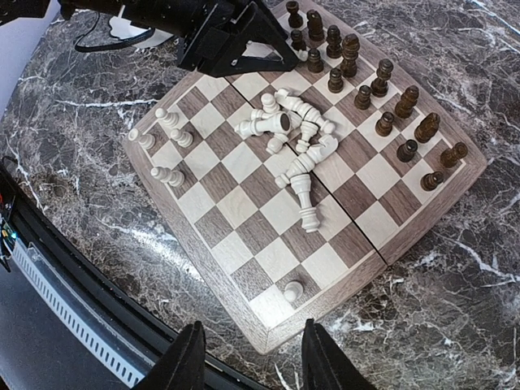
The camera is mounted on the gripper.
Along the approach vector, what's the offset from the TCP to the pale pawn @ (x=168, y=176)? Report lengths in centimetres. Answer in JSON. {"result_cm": 17.6}
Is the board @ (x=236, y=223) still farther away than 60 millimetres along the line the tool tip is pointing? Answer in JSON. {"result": true}
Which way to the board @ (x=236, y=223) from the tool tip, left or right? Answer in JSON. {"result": "left"}
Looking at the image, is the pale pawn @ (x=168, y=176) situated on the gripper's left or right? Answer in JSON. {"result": "left"}
